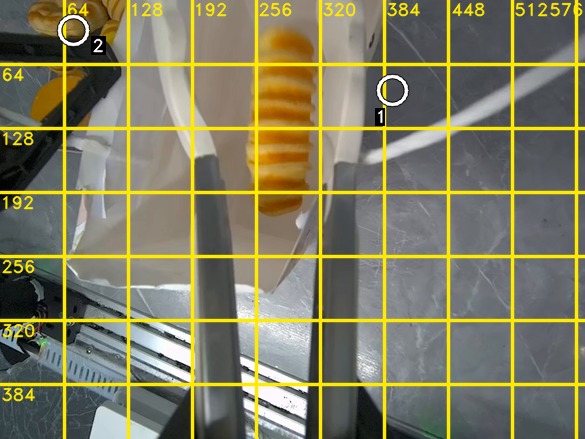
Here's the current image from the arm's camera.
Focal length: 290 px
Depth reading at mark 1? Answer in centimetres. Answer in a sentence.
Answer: That's 38.3 centimetres.
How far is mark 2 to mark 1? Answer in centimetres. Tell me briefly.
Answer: Approximately 45.0 centimetres.
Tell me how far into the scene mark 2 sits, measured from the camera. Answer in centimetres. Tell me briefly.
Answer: Roughly 38.2 centimetres from the viewpoint.
